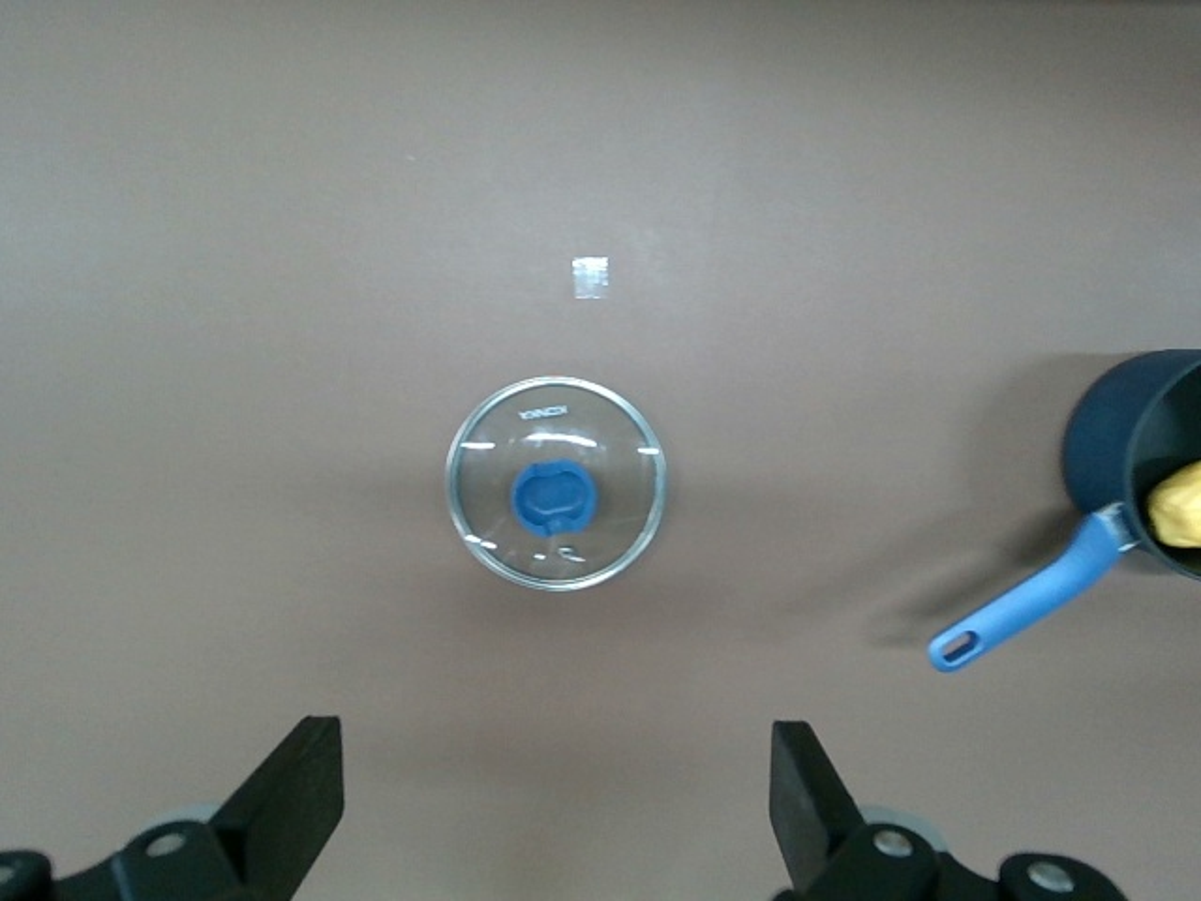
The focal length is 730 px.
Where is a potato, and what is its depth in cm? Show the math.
Position in the image: (1173, 505)
Endpoints: (1174, 473), (1174, 547)
Size in pixels = 547 - 473 = 74 px
Actual size: about 5.2 cm
Distance = focal length * actual size / size in pixels = 730 * 5.2 / 74 = 51.3 cm
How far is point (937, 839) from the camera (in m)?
0.627
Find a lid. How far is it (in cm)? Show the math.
Position in the image: (556, 468)
Endpoints: (447, 484), (665, 484)
Size in pixels = 665 - 447 = 218 px
Actual size: about 17.2 cm
Distance = focal length * actual size / size in pixels = 730 * 17.2 / 218 = 57.6 cm
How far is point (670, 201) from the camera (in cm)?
54.5
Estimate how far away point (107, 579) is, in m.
0.585
